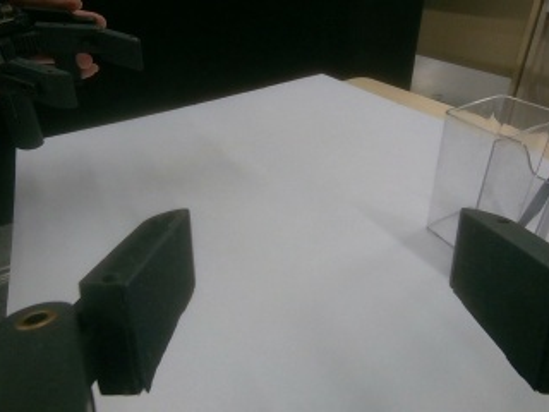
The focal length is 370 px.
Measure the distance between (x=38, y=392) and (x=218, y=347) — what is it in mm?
205

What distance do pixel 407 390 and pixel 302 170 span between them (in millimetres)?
248

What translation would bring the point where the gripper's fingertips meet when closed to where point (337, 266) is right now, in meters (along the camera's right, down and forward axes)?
(0.035, 0.038, 0.171)

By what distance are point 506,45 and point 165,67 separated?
55.51 inches

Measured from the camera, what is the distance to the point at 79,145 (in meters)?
0.494

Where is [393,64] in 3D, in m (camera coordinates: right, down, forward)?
(0.437, -0.518, 1.344)

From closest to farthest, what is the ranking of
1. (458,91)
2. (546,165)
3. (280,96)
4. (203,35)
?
(546,165) → (280,96) → (203,35) → (458,91)

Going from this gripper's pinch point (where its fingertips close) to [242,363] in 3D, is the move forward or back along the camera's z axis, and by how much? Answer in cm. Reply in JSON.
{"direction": "forward", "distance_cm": 11.3}

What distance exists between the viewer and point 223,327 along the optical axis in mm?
247

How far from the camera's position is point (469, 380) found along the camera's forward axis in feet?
0.668

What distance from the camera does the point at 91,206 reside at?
1.232 feet

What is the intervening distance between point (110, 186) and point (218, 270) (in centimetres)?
18.9

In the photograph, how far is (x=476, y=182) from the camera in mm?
246

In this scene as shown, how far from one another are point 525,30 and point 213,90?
4.198 ft

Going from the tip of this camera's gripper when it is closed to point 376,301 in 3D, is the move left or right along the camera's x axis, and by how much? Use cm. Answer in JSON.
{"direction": "right", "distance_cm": 5.7}

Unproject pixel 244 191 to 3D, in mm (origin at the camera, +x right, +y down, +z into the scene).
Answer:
(-30, -15, 379)

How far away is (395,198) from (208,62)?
762 mm

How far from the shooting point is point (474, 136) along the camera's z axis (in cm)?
23.4

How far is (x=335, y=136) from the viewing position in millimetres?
466

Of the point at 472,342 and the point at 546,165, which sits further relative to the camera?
the point at 546,165

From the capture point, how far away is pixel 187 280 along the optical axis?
3.27 inches

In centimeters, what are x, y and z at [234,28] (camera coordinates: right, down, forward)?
(-10.3, -45.7, 96.1)

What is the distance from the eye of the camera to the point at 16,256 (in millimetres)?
323

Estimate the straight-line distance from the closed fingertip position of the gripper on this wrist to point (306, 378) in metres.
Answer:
0.137

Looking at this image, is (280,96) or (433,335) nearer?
(433,335)

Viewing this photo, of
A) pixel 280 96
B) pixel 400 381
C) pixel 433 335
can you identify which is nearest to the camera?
pixel 400 381
